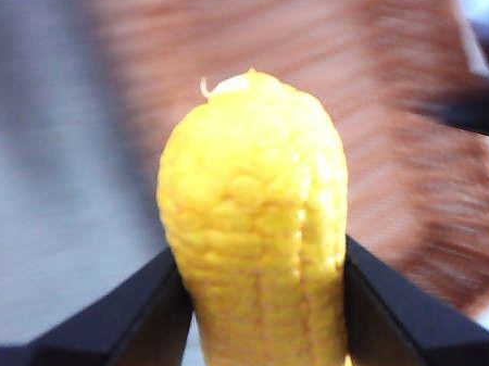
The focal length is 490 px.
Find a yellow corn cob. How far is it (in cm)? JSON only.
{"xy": [252, 180], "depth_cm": 10.0}
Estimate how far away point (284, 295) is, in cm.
11.0
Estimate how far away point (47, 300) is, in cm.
30.4
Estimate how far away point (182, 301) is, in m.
0.12
